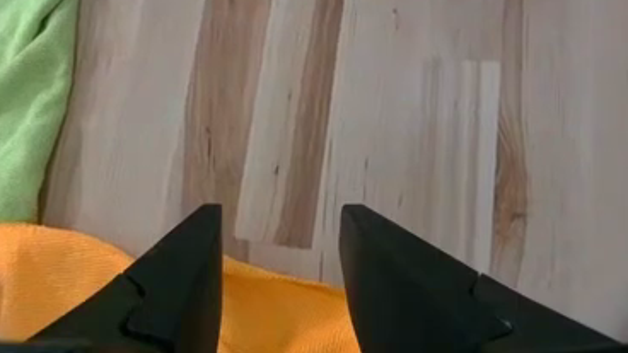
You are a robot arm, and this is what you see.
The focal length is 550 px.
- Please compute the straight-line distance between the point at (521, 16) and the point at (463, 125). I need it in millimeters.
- It's about 70 millimeters.
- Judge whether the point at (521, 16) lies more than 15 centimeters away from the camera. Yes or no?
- Yes.
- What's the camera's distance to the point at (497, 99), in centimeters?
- 30 centimeters, roughly.
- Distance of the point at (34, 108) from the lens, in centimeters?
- The depth is 33 centimeters.
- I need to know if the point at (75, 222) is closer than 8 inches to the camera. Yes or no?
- No.
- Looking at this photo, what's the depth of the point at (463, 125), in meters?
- Approximately 0.30 meters.
